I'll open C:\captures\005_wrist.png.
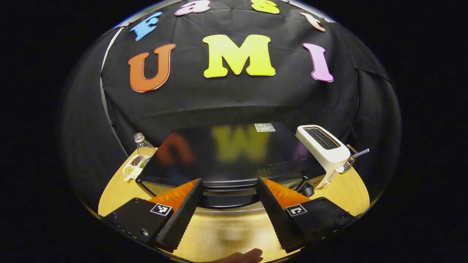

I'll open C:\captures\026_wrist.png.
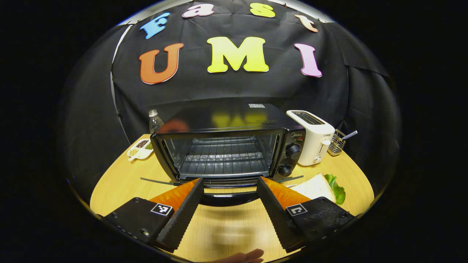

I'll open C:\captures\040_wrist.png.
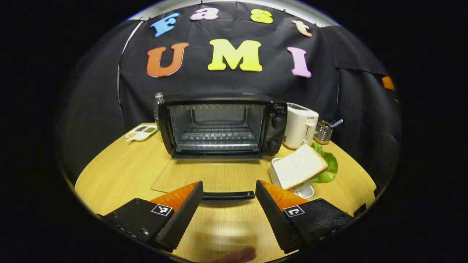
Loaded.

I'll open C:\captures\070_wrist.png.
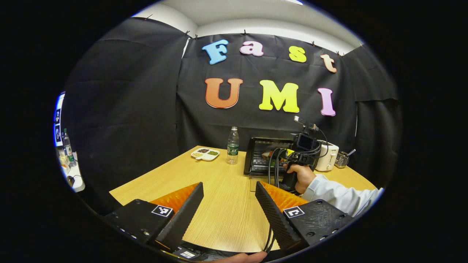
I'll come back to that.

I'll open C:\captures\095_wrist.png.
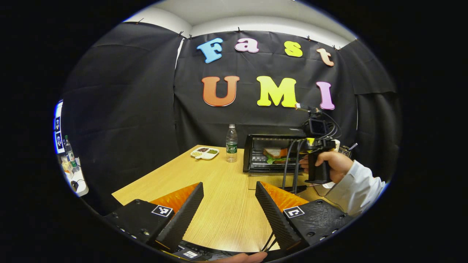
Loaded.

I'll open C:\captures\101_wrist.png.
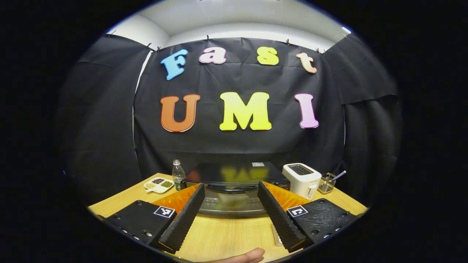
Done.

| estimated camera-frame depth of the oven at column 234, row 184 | 10.9 inches |
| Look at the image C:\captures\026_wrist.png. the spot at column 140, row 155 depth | 14.9 inches |
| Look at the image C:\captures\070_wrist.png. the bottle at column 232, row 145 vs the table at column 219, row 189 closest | The table |
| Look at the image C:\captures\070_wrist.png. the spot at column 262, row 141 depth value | 17.0 inches |
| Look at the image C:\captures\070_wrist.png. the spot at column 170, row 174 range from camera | 16.3 inches |
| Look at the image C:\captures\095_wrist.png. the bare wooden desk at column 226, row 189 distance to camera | 13.9 inches |
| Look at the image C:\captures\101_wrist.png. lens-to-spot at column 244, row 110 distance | 29.2 inches |
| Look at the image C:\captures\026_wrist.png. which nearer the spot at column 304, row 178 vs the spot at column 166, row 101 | The spot at column 304, row 178 |
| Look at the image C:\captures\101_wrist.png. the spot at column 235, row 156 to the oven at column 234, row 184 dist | 17.3 inches |
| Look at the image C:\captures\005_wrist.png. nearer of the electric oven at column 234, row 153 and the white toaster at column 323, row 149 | The electric oven |
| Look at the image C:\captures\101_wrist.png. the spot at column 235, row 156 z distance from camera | 28.2 inches |
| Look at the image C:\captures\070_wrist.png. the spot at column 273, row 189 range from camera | 4.6 inches |
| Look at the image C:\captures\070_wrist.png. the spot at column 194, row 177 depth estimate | 16.6 inches |
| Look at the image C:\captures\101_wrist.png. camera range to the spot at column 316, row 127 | 26.4 inches |
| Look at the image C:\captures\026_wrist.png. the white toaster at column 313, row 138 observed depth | 10.6 inches |
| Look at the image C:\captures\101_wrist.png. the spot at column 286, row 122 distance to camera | 27.9 inches |
